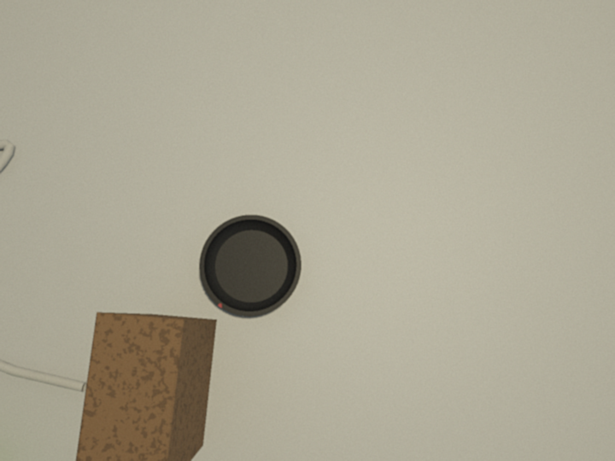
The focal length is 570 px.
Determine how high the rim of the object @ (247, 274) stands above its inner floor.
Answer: 0.7 centimeters
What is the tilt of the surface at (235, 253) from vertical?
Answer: 90°
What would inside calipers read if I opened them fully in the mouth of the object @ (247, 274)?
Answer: 5.5 centimeters
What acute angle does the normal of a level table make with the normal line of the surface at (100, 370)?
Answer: 0°
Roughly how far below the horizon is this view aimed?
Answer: 81°
